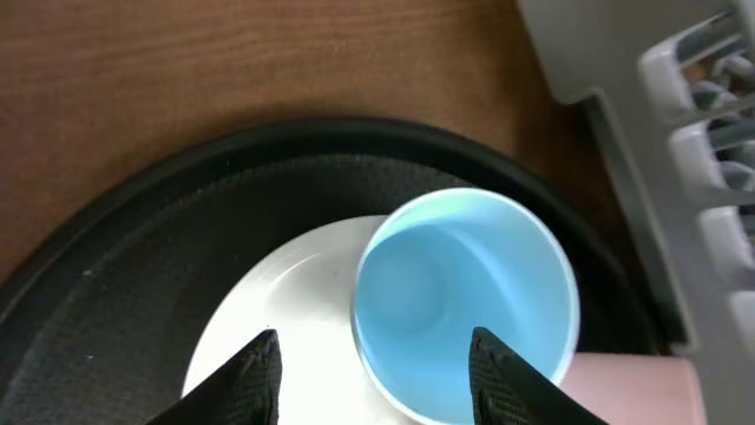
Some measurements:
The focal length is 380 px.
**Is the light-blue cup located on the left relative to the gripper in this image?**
Nope

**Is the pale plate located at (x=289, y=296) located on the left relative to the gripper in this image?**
Yep

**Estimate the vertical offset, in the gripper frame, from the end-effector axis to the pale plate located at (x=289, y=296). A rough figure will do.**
2 inches down

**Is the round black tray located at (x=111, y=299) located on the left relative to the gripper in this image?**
Yep

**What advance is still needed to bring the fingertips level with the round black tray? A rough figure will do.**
3 inches

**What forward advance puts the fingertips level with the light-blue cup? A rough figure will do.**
4 inches

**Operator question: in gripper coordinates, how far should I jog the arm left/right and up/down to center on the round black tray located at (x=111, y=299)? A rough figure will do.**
5 inches left, then 2 inches down

